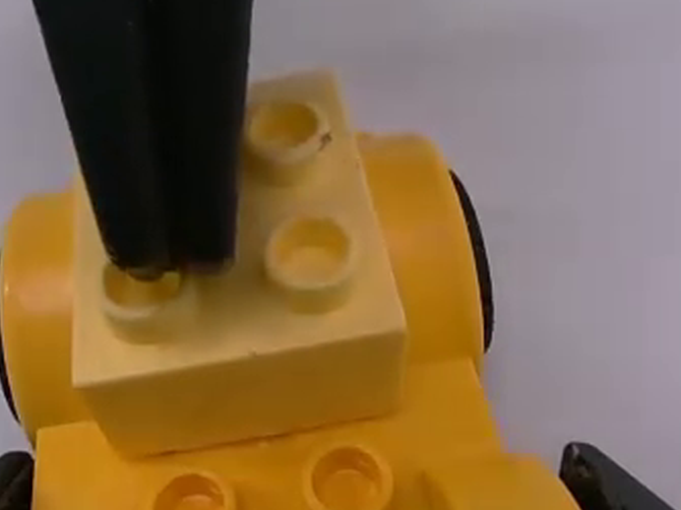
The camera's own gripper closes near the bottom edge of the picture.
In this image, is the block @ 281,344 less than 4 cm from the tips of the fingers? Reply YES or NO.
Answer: YES
